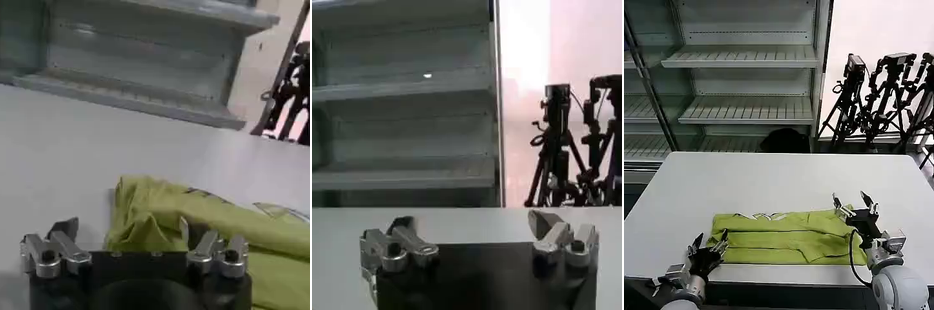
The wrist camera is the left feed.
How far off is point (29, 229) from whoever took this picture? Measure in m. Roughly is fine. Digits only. 0.2
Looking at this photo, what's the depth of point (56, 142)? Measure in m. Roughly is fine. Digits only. 0.4
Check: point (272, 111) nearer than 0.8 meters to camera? no
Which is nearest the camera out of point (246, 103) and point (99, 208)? point (99, 208)
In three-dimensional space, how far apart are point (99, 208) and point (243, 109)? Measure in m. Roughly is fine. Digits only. 1.3
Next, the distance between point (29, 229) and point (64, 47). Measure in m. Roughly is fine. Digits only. 1.3
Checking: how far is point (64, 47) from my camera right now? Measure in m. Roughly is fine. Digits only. 1.3
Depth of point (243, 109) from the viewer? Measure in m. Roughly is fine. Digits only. 1.5
